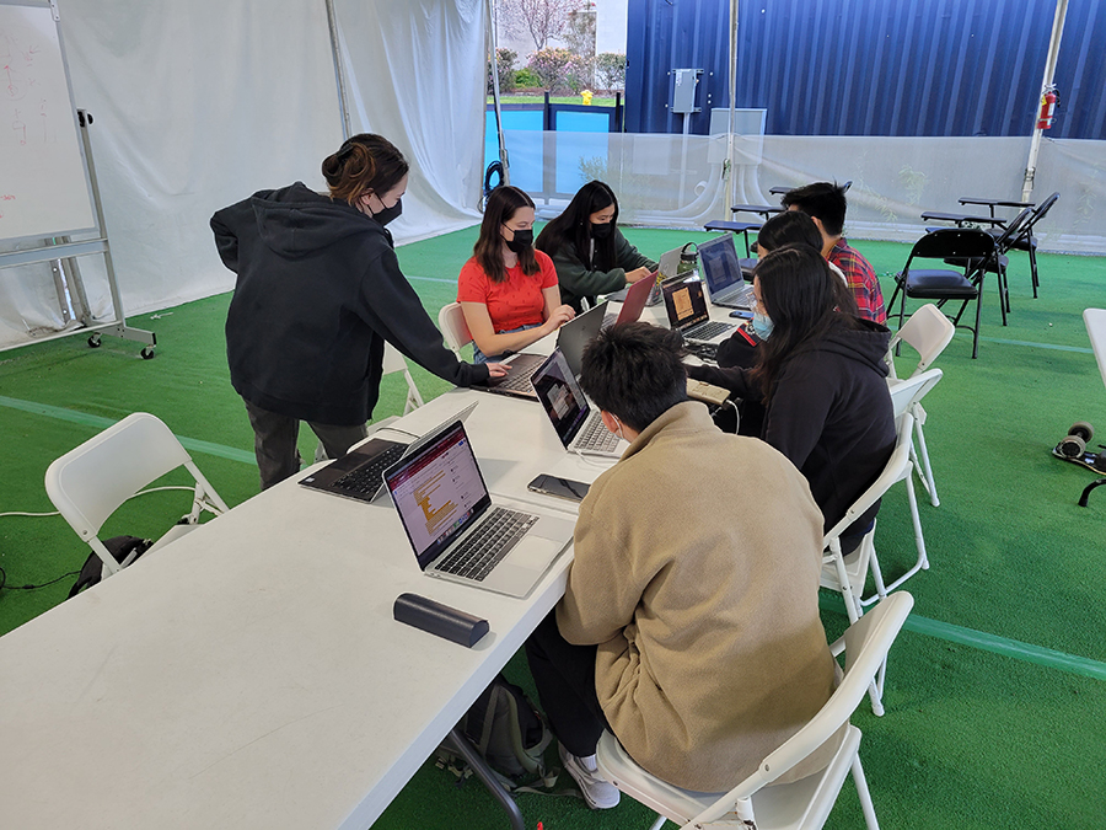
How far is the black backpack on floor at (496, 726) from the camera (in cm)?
165.0
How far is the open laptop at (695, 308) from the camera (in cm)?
302.5
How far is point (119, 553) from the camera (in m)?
1.842
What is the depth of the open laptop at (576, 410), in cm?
195.1
